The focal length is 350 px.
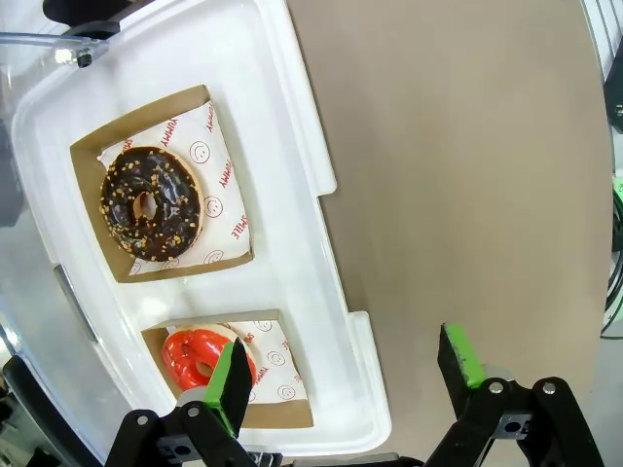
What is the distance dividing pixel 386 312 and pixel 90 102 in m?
0.31

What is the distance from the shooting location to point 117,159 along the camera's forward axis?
248 millimetres

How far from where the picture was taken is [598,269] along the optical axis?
0.25 m

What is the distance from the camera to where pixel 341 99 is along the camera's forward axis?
9.42 inches

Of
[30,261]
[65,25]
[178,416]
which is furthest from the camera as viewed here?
[30,261]

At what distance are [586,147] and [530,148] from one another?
0.06 m

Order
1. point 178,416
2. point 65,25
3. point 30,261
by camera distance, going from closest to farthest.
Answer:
1. point 178,416
2. point 65,25
3. point 30,261

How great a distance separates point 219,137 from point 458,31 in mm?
195

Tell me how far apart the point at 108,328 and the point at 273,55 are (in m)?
0.32

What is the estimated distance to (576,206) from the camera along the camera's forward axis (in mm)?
240

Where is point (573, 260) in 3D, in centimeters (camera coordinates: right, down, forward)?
(23.6, 1.9, 25.5)

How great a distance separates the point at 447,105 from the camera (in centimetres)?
23.0

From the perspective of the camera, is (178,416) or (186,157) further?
(186,157)

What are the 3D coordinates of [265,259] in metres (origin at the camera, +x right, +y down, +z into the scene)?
(-0.036, 0.016, 0.280)

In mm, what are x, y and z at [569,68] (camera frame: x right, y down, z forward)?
(206, -135, 203)

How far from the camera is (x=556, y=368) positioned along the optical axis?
295mm

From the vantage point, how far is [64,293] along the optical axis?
31.7cm

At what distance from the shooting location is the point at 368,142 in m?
0.25

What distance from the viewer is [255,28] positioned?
21.6 cm

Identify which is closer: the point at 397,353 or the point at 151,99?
the point at 151,99

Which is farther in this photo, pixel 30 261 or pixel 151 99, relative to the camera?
pixel 30 261

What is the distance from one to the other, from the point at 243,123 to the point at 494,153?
18.9 centimetres

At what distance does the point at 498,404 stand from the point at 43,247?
0.41 meters
